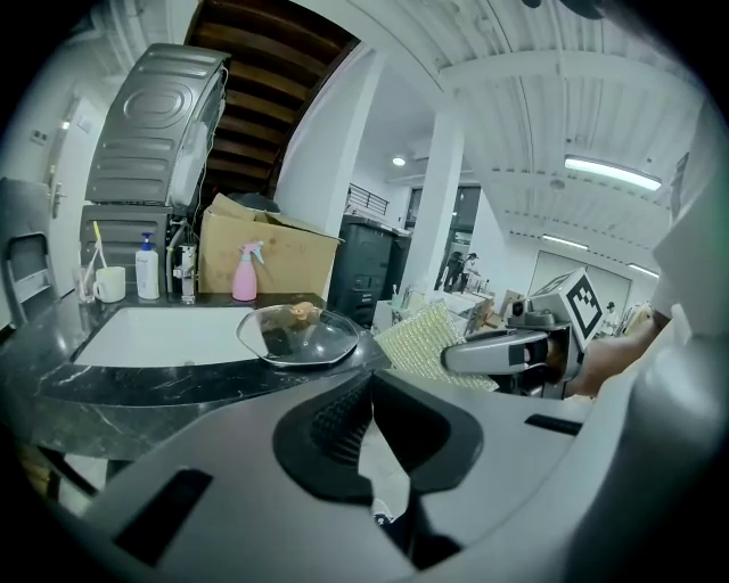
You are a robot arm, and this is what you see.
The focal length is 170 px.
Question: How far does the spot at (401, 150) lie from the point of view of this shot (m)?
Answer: The camera is 4.894 m from the spot at (401, 150).

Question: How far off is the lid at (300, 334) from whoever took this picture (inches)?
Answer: I'd estimate 16.0 in.

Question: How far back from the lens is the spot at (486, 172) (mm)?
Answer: I'd say 2231 mm.

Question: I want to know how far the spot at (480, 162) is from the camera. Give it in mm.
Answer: Its depth is about 2050 mm.

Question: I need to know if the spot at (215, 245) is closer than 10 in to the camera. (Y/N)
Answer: N

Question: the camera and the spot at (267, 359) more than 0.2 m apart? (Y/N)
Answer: Y

